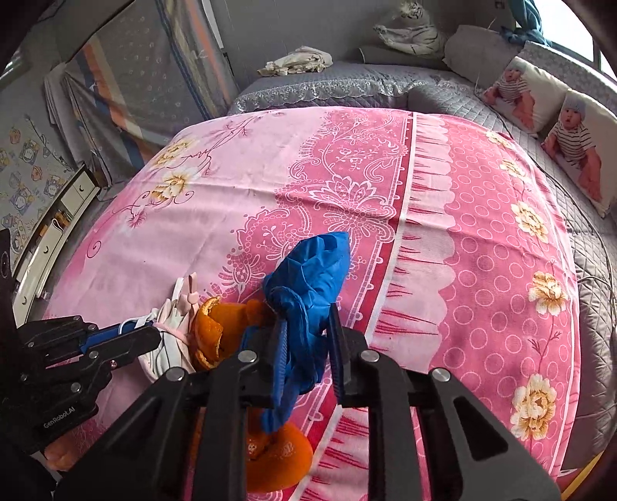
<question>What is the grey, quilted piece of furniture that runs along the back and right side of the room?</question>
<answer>A sofa with a grey quilted cover</answer>
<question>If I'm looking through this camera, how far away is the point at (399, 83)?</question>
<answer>923 mm</answer>
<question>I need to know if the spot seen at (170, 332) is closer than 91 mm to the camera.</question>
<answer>No</answer>
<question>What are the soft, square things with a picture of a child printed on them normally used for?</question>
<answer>They are cushions, normally used to lean on or rest against and to decorate a seat.</answer>
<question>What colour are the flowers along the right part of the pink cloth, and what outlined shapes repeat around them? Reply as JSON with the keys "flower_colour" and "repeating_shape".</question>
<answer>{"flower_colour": "cream and yellow", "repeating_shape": "circles"}</answer>
